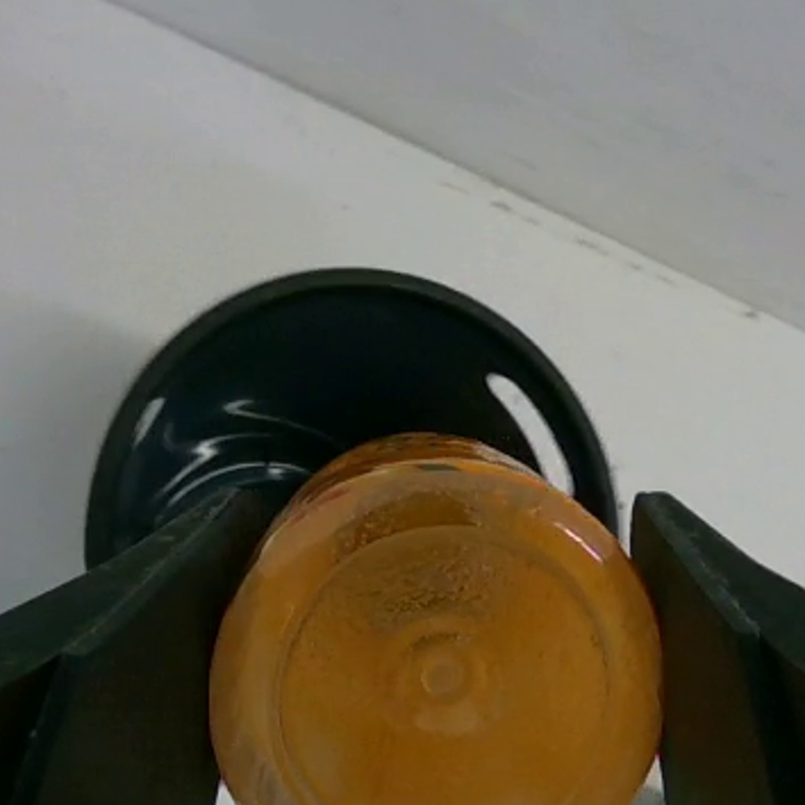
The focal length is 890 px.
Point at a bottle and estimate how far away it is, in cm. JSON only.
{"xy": [435, 671], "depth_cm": 12.5}
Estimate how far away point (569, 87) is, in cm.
56.3
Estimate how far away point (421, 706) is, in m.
0.126
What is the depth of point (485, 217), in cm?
65.8
